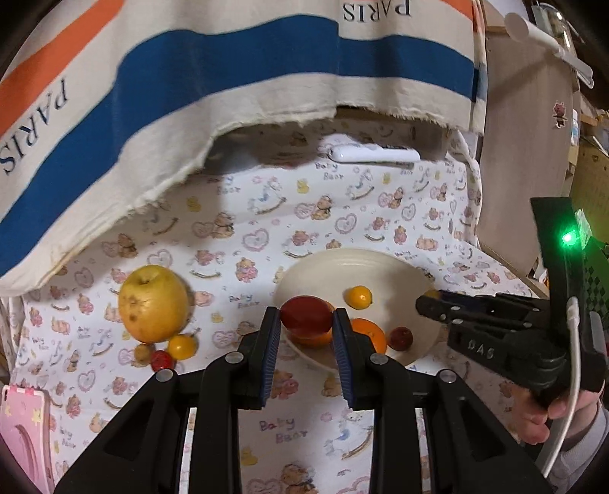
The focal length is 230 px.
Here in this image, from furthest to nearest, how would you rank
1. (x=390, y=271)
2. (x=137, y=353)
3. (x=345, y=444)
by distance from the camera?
(x=390, y=271), (x=137, y=353), (x=345, y=444)

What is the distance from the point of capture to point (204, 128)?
157 millimetres

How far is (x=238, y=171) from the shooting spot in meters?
0.258

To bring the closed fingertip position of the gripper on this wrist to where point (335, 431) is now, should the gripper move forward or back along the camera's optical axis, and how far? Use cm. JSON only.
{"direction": "forward", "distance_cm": 2.4}

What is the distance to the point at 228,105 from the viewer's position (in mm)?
184

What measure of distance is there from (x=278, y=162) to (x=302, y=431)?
300 mm

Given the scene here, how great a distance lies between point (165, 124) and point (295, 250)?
24.1 cm

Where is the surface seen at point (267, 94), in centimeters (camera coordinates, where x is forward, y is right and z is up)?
(17.8, -3.3, 14.8)

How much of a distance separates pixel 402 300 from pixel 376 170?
18.0 centimetres

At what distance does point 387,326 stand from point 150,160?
0.890 feet

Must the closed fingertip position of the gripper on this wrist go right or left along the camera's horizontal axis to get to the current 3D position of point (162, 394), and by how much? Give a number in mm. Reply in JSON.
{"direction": "left", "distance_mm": 42}

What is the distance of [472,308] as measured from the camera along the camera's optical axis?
0.538 feet

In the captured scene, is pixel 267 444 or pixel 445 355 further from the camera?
pixel 445 355

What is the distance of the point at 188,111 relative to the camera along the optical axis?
0.412 feet

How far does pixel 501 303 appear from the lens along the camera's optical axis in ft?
0.483

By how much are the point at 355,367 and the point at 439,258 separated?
0.396 meters

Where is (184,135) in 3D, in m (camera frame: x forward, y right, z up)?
(0.130, -0.081, 0.080)

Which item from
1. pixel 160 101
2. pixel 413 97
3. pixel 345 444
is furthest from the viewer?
pixel 413 97

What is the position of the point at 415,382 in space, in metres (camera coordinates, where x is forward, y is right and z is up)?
(0.064, 0.038, -0.044)

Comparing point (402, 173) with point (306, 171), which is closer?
point (306, 171)

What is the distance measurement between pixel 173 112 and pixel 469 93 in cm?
36.9

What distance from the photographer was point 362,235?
360 millimetres

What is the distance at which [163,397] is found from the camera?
50 millimetres

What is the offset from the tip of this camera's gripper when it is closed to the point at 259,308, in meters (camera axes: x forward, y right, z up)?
(0.145, -0.053, -0.032)

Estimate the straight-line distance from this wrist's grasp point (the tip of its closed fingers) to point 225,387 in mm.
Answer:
75

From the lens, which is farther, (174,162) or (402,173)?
(402,173)

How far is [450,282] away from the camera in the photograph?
0.298 m
